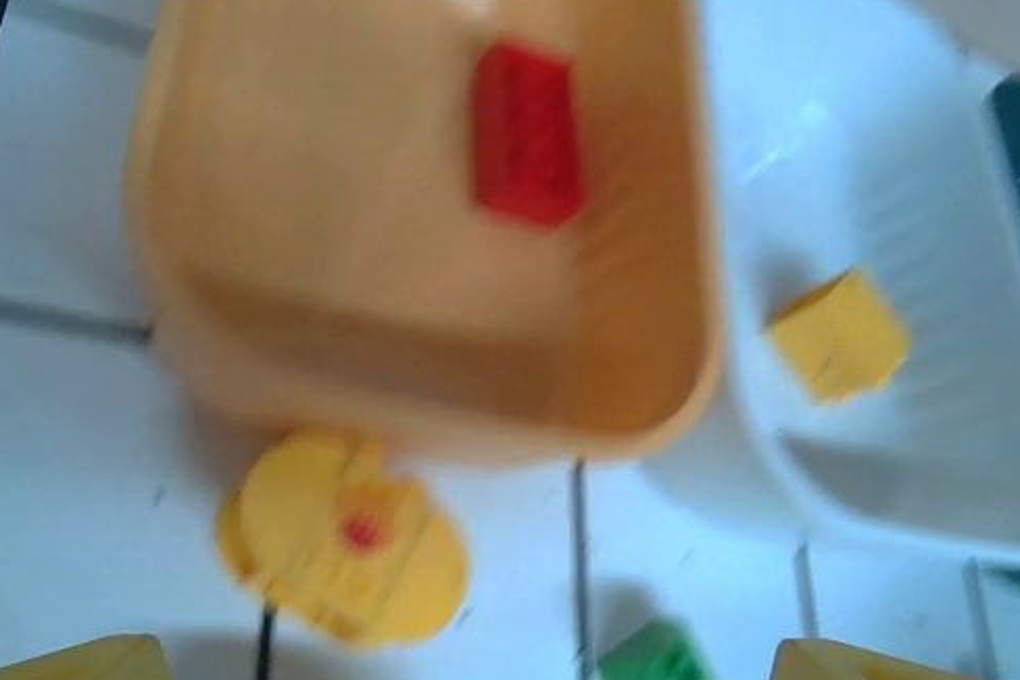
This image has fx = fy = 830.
Looking at the red lego at (528, 163), how wide is it?
3.6 cm
Looking at the yellow lego at (843, 341), how wide is it?
4.4 cm
The red lego at (528, 163) and the green brick at (658, 676): which of them is farther from the lens?
the red lego
Check the length of the red lego at (528, 163).
6.3 cm
Could you tell me how far apart the orange bin at (332, 284) and the green brick at (658, 676) really are?
15.1 cm
